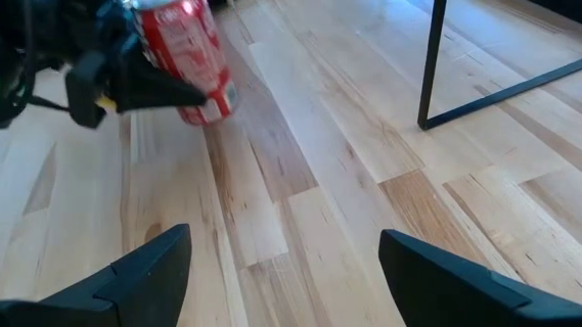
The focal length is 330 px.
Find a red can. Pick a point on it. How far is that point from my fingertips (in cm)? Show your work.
Where the fingertips would meet: at (292, 241), depth ≈ 10.9 cm
Red can: at (177, 29), depth ≈ 25.2 cm
Ahead = object depth - fingertip depth = 25.2 - 10.9 = 14.3 cm
Right of the fingertips ≈ -7.4 cm
Down from the fingertips ≈ -13.8 cm
Distance = √(ahead² + right² + down²) = √(14.3² + (-7.4)² + (-13.8)²) = 21.2 cm
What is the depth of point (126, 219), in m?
0.32
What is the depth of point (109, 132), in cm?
41.5
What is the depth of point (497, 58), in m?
0.34
